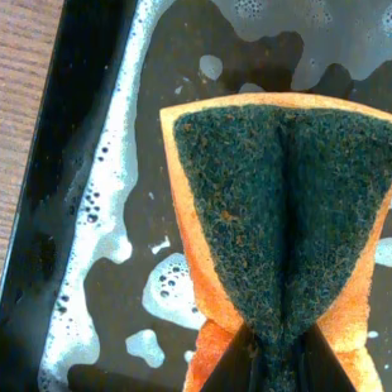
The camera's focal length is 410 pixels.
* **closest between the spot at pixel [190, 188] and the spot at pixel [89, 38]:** spot at pixel [190, 188]
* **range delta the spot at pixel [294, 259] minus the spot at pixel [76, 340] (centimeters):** -10.0
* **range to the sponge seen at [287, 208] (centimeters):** 8.7
